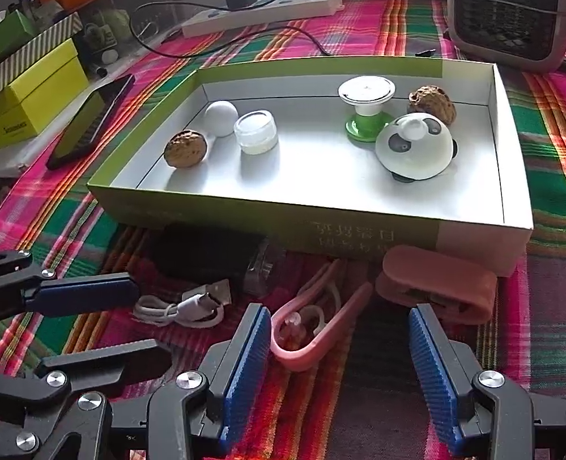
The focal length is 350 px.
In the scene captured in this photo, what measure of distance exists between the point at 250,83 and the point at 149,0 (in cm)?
49.9

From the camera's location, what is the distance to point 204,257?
0.518 ft

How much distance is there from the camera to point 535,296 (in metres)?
0.121

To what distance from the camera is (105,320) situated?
173 mm

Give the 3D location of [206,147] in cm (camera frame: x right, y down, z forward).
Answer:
(-5.4, -5.6, 23.2)

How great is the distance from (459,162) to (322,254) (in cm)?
9.7

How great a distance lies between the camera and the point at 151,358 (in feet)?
0.400

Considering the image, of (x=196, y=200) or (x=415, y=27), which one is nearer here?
(x=196, y=200)

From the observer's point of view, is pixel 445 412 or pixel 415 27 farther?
pixel 415 27

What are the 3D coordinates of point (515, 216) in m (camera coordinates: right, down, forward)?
(0.095, -0.005, 0.120)

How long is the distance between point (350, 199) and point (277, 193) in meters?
0.043

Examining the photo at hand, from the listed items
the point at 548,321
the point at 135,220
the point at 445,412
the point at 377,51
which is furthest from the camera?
the point at 377,51

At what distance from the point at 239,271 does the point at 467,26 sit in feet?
0.919

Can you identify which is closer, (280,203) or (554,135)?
(280,203)

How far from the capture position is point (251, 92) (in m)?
0.274

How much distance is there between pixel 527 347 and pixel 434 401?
0.065 m

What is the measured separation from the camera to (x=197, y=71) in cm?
27.5

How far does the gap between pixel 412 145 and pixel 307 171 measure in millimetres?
63

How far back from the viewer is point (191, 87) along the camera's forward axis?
0.272 metres

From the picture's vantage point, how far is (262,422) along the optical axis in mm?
123

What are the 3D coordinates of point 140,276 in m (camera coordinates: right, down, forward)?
(-0.083, 0.026, 0.188)

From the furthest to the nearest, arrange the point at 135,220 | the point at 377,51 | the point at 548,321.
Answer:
the point at 377,51, the point at 135,220, the point at 548,321

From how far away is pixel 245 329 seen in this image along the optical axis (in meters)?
0.103
